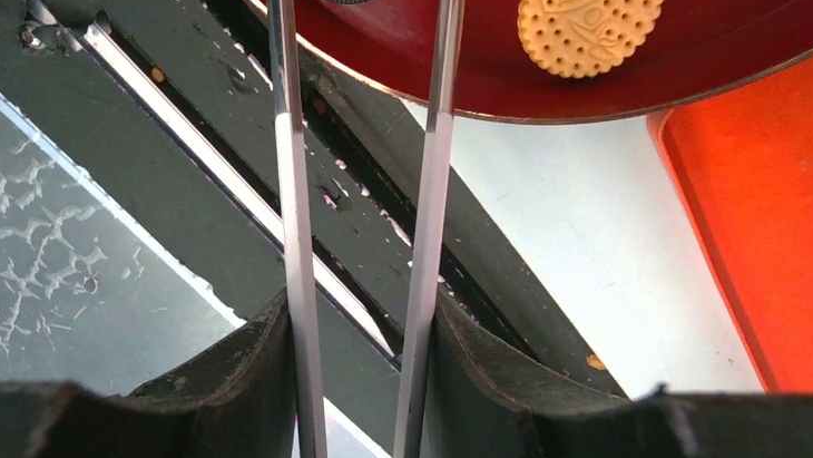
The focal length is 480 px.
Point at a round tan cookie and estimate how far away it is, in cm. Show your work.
Pixel: (587, 9)
Edges: (518, 23), (654, 23)
Apparent size = 654 − 518 = 136 px
Real size ≈ 4.6 cm
Depth = focal length × real size / apparent size = 480 × 4.6 / 136 = 16.2 cm
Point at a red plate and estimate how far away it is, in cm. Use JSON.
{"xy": [747, 19], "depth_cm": 17.1}
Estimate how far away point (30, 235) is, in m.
0.288
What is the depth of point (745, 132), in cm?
19.2
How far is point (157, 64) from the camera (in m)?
0.222
